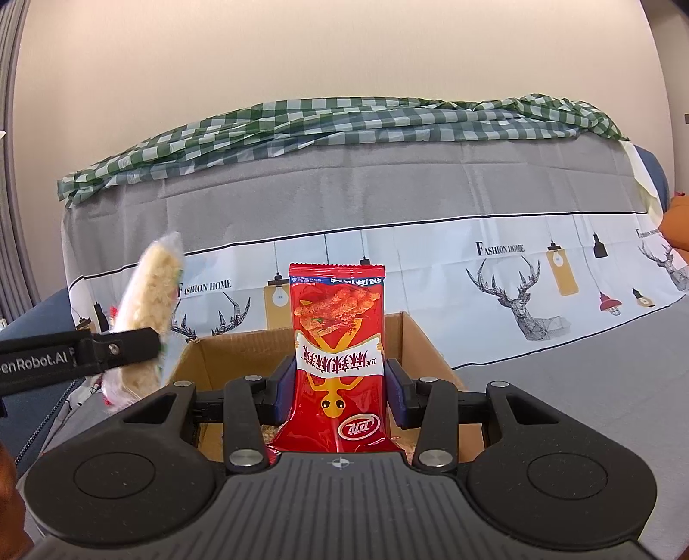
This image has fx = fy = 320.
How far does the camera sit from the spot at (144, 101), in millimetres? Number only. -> 633
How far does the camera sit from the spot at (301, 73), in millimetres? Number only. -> 681
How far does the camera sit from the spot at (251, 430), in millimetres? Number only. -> 67
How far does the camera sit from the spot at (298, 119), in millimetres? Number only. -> 602
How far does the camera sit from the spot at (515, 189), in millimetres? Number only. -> 636
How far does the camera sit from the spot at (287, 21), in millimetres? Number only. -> 626
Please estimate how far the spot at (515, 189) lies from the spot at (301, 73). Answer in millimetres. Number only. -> 596
